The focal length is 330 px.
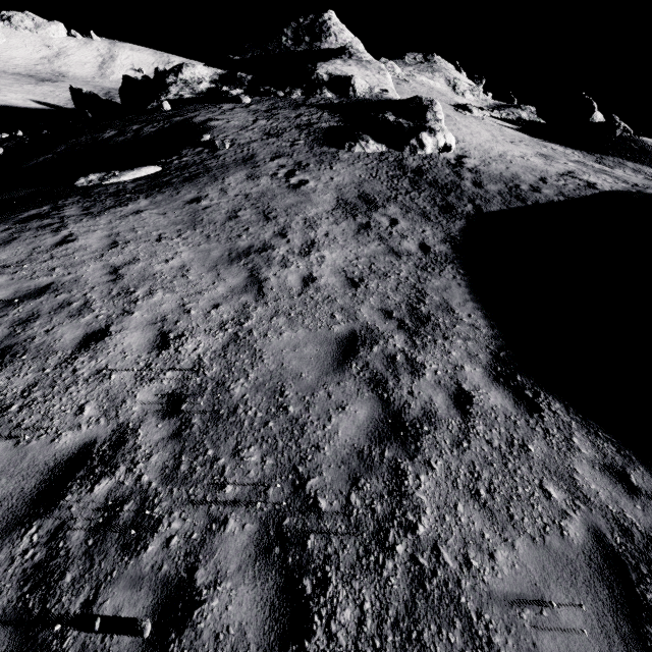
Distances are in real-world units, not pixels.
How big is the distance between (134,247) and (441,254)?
26.4ft

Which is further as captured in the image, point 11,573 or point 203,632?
point 11,573

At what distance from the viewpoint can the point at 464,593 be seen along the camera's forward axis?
9.80ft

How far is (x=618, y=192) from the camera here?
49.8 feet

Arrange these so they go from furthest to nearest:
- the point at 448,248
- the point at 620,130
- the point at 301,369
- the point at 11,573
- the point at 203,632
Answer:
1. the point at 620,130
2. the point at 448,248
3. the point at 301,369
4. the point at 11,573
5. the point at 203,632

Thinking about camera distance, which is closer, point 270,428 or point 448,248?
point 270,428

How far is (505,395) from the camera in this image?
16.4 ft

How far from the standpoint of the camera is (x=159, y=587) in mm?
2947

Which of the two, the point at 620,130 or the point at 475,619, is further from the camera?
the point at 620,130

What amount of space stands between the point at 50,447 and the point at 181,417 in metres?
1.43

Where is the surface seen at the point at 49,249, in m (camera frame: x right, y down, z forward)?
(-6.24, -1.74, 7.36)

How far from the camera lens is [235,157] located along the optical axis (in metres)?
14.9

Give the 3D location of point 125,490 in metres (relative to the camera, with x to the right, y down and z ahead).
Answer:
(-2.20, 1.81, 3.59)

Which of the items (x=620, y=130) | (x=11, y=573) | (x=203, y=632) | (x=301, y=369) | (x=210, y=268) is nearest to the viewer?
(x=203, y=632)

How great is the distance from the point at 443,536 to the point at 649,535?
2.31m

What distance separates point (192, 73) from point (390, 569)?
3632 cm

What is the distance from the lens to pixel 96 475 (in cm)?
367

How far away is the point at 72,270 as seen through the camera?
6754mm

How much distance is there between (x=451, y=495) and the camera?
368cm

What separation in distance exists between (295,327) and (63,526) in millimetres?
3934

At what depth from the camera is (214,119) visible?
2003cm

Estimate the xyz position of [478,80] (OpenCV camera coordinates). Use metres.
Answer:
(24.10, -38.78, 51.59)

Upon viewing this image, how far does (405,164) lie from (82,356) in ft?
53.1
